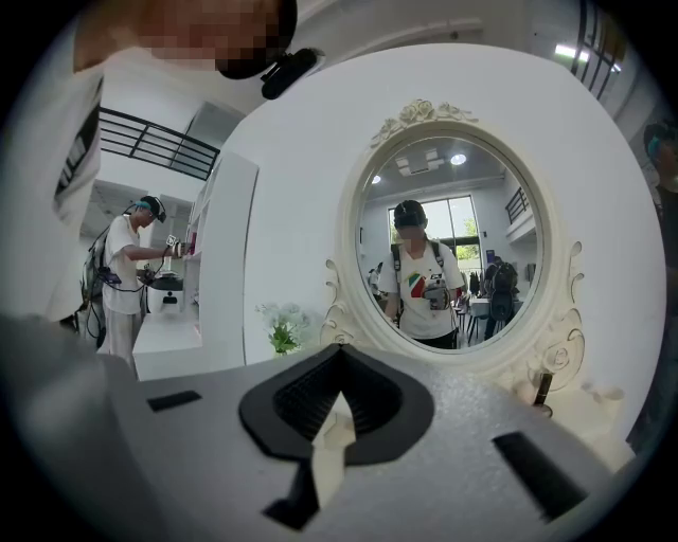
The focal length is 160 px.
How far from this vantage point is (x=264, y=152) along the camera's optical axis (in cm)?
92.8

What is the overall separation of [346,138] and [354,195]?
0.981ft

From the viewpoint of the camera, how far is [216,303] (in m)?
0.725

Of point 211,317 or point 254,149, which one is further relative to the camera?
point 254,149

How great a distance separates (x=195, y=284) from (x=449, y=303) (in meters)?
1.617

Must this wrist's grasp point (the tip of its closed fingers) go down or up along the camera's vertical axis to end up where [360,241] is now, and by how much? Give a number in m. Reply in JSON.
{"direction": "up", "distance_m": 0.122}

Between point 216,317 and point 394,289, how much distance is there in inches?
35.33

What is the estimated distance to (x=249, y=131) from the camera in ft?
4.397

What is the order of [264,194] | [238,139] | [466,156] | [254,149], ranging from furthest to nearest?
[238,139], [254,149], [264,194], [466,156]

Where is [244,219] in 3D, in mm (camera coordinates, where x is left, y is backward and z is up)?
(586, -869, 287)

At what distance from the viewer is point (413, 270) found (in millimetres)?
365

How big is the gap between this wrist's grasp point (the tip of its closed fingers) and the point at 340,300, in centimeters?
31.7

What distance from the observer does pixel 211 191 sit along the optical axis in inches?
31.39

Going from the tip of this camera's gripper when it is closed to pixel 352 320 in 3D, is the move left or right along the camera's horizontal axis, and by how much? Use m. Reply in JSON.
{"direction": "right", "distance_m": 0.038}

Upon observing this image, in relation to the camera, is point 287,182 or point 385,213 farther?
point 287,182

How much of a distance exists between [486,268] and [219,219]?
1.134m

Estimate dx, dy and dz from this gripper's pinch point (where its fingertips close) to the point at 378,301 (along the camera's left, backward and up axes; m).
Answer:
(-0.102, -0.276, -0.033)

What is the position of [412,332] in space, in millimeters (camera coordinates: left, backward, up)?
(-165, -330, -152)

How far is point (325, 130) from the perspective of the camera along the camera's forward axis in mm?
585

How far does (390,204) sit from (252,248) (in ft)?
2.444

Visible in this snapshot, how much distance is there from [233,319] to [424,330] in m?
0.946

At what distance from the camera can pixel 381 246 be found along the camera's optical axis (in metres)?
0.414

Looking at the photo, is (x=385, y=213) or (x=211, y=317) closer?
(x=385, y=213)

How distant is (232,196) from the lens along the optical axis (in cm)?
80.4

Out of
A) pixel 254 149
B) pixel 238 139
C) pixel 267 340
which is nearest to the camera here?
pixel 267 340

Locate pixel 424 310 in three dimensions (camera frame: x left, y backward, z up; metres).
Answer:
(-0.193, -0.334, -0.102)

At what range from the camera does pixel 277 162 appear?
0.789m
